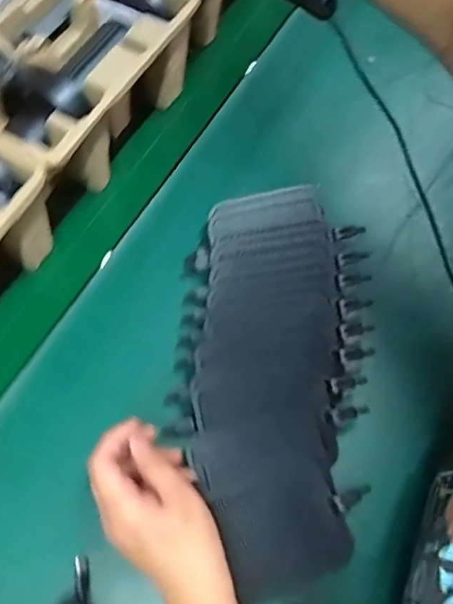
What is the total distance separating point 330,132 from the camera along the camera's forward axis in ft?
1.664

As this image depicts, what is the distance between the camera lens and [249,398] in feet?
1.309

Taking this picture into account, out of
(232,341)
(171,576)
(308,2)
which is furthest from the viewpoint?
(308,2)

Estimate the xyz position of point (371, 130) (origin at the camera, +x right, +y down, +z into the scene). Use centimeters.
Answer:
(12.7, -15.3, 49.3)

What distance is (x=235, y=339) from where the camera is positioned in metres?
0.407

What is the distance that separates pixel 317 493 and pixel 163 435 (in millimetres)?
120

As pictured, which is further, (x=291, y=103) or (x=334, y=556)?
(x=291, y=103)

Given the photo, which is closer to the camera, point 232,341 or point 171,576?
point 171,576

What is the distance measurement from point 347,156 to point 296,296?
178 mm

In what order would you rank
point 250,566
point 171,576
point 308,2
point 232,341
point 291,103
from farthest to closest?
point 291,103, point 308,2, point 232,341, point 250,566, point 171,576

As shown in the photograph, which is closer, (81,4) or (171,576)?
(171,576)

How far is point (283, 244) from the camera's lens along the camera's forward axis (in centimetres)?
44.7

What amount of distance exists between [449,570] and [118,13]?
50.7 centimetres

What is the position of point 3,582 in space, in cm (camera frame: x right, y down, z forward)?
(-17.5, 22.0, 39.0)

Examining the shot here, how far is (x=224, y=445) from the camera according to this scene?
387mm

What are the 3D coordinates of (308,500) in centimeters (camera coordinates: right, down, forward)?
(5.6, 14.1, 38.2)

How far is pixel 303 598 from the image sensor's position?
0.360 metres

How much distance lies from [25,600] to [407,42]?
20.56 inches

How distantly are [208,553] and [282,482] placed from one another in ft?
0.272

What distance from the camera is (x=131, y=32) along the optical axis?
1.482ft

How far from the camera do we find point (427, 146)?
48.8 cm

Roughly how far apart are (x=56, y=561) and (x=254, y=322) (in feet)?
0.837

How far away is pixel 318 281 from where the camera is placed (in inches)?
17.17
